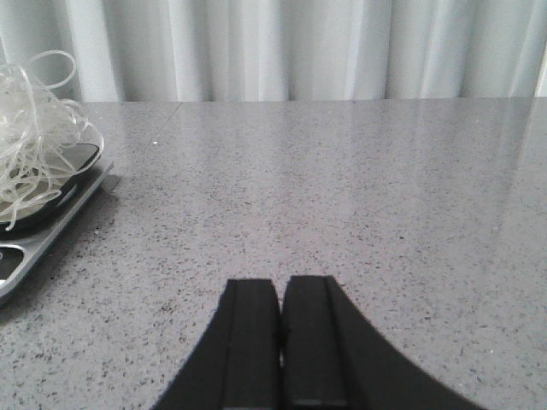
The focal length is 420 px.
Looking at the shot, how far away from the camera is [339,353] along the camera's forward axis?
0.08 m

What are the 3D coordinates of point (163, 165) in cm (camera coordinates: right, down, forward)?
(-10.9, -3.1, 43.1)

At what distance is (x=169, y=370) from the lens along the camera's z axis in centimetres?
19.9

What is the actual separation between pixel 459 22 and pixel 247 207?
0.49 m

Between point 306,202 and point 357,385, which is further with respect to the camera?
point 306,202

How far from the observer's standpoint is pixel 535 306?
0.24 m

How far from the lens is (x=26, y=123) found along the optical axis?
0.968ft

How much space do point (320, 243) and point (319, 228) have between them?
2.0 centimetres

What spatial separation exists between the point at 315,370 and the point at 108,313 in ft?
0.62

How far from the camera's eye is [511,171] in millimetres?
405

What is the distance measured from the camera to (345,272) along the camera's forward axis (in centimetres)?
26.5

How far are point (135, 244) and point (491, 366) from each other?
0.742 ft

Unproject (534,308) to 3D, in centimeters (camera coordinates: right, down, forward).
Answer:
(14.5, 6.3, 23.4)

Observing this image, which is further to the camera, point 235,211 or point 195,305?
point 235,211

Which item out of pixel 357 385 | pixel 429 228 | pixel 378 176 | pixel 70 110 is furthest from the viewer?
pixel 378 176

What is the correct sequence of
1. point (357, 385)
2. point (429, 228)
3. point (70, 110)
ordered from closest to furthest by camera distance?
point (357, 385)
point (429, 228)
point (70, 110)

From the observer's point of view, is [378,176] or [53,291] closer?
[53,291]

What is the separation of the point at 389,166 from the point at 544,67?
0.42 meters

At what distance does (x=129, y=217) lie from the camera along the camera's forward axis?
333 millimetres

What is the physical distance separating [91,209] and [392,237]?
0.780 feet

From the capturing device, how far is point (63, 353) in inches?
8.25

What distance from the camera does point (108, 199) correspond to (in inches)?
14.23

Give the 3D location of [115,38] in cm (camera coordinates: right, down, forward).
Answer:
(-23.6, -23.9, 64.6)
